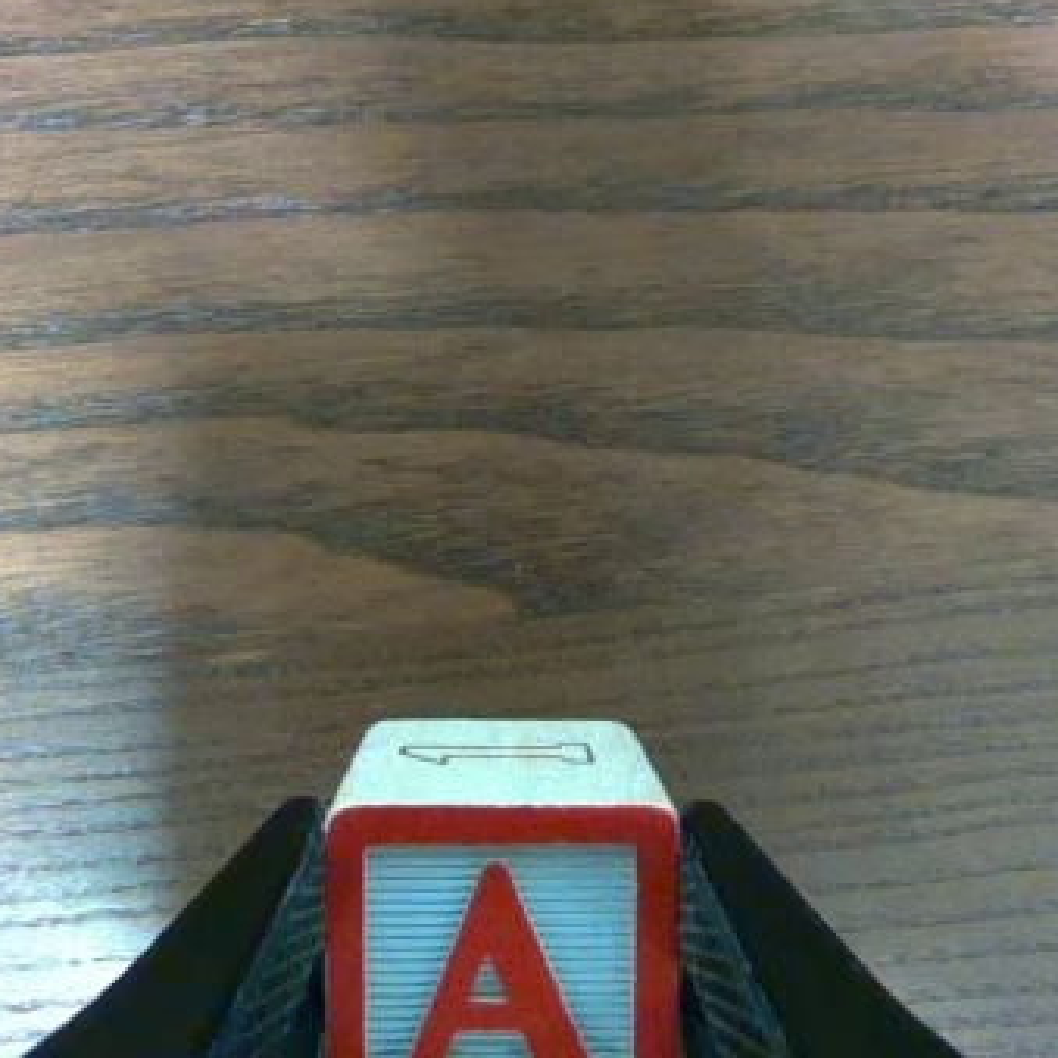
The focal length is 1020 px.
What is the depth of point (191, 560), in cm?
11.5
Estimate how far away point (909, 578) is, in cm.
11.6
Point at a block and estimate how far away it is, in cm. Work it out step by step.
Pixel: (504, 825)
Edges: (326, 889), (678, 889)
Size in the image = 678 - 326 = 352 px
True size ~ 2.9 cm
Depth = focal length * true size / size in the image = 1020 * 2.9 / 352 = 8.4 cm
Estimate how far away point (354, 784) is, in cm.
8.9
